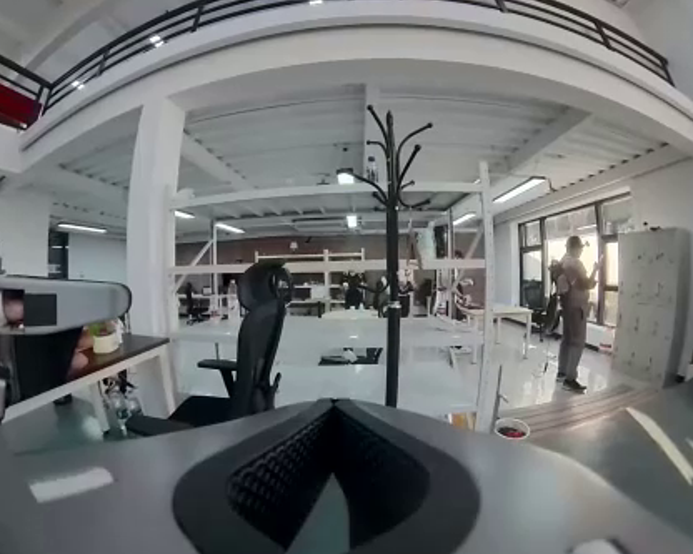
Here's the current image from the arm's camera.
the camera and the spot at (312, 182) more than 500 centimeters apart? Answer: No.
